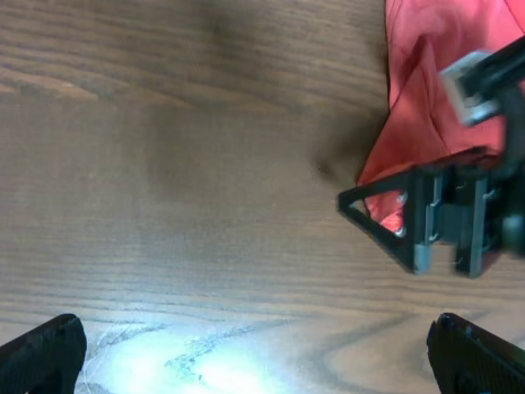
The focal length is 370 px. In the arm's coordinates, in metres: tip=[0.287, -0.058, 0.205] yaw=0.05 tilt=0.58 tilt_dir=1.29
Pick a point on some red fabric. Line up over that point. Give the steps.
Red fabric: pixel (438, 28)
Spot straight below the gripper: (201, 267)
Gap right in the picture: about 0.228 m
Gap up in the picture: about 0.237 m
Picture right, in the arm's axes = (cos(yaw), sin(yaw)) = (cos(0.05), sin(0.05)) = (0.999, 0.050)
Picture up, in the arm's axes = (-sin(yaw), cos(yaw)) = (-0.050, 0.999)
Move = gap right * picture right + gap up * picture up = 0.228 * (0.999, 0.050) + 0.237 * (-0.050, 0.999) = (0.216, 0.248) m
New position = tip + move = (0.287, -0.058) + (0.216, 0.248) = (0.503, 0.190) m
Length of the move = sqrt(0.216^2 + 0.248^2) = 0.329 m
Lined up to begin with (within 0.02 m)? 0.329 >= 0.02, so no
